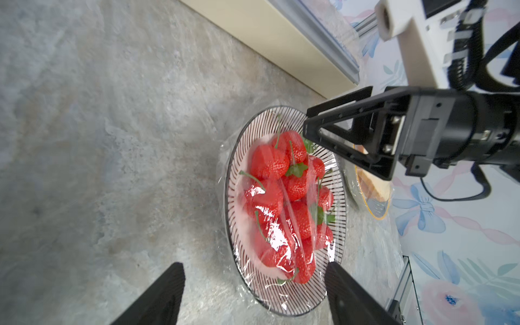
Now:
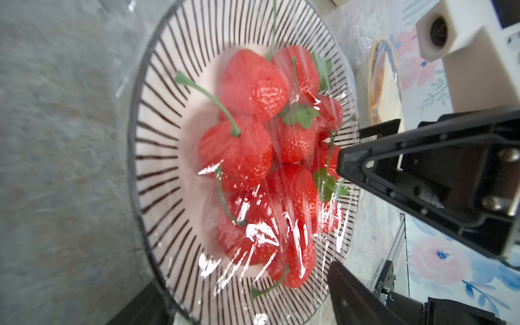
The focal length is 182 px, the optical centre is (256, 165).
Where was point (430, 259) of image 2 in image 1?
[441, 305]
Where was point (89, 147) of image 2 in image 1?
[209, 193]
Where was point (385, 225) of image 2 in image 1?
[387, 263]
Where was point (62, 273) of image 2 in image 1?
[196, 254]
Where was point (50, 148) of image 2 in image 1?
[197, 193]
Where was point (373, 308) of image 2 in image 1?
on the gripper
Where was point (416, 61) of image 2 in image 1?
hidden
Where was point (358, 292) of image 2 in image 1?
on the gripper
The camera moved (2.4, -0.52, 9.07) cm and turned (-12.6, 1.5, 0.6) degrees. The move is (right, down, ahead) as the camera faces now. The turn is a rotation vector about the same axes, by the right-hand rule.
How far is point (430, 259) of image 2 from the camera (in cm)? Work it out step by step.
Match in image 1: (441, 305)
Lens distortion: small, but non-square pixels can throw off triangulation
Estimated depth ≈ 54.3 cm
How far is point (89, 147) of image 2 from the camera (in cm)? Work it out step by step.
Match in image 1: (209, 193)
Lens distortion: small
Without the rotation = (209, 193) rotated by (12.6, -1.5, -0.6) degrees = (204, 153)
Parallax in x = 204 - 89 = 115 px
Pixels from centre = 204 - 256 = -52 px
Depth = (focal length * move right - pixels from centre * move ahead) / parallax = (182 * 2.4 - (-52) * 9.07) / 115 = (436.8 - (-471.64)) / 115 = 908.44 / 115 = 7.9 cm
